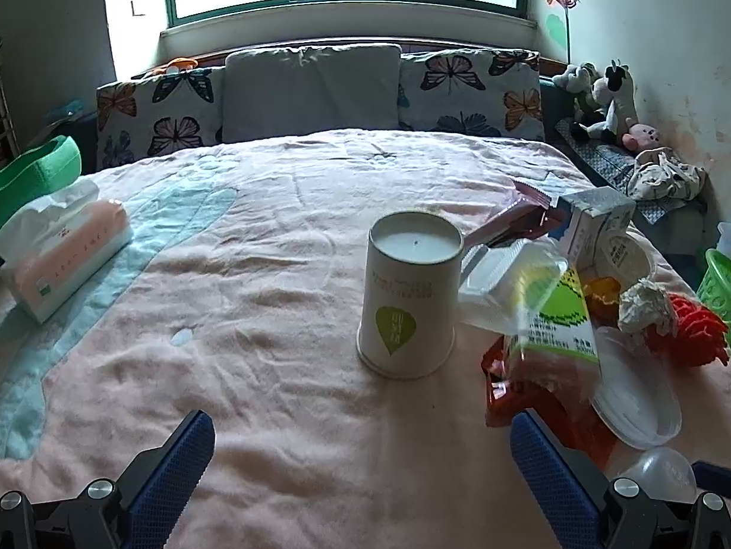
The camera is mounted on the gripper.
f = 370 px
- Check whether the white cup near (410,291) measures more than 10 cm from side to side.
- no
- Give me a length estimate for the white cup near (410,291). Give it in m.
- 0.10 m
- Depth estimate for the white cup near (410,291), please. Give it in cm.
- 19 cm
